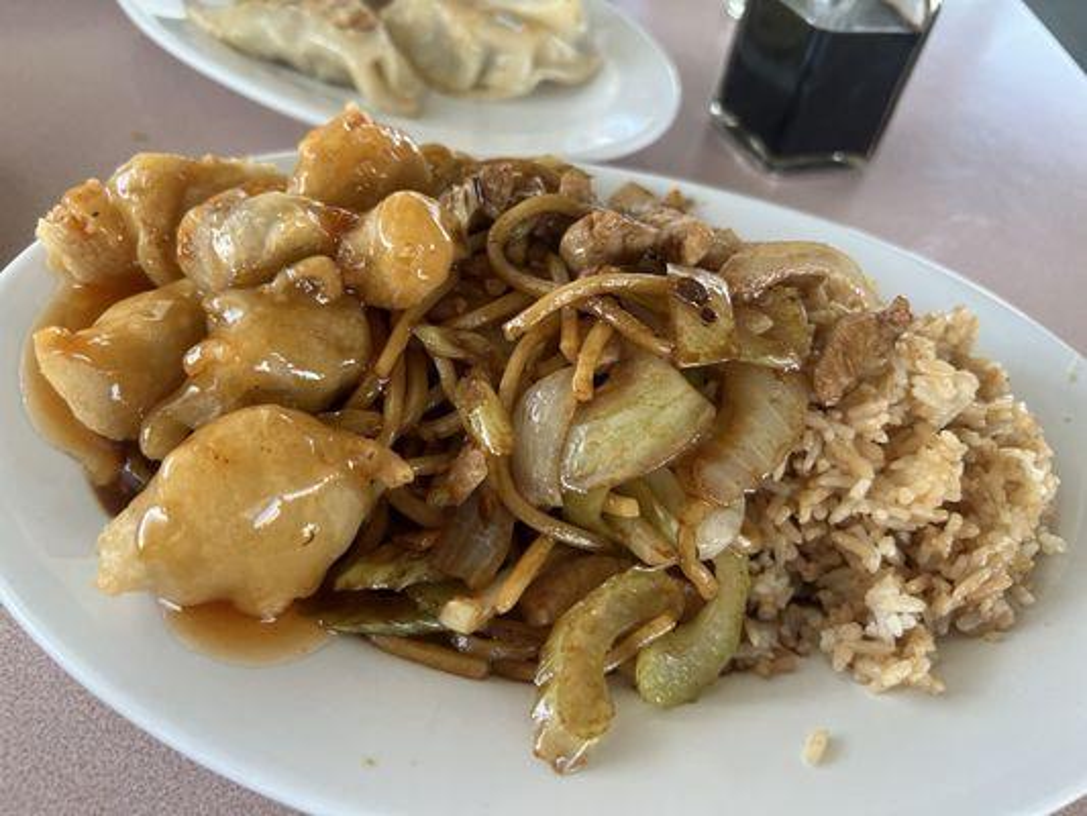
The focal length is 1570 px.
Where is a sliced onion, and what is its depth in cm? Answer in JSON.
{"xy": [792, 268], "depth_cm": 45.7}
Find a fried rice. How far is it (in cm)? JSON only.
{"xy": [902, 517], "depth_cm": 44.2}
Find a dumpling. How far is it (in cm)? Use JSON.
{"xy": [245, 513], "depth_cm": 39.0}
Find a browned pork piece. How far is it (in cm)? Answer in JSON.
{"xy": [857, 349], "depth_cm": 44.7}
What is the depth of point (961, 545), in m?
0.452
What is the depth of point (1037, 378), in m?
0.514
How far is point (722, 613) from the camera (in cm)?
43.1
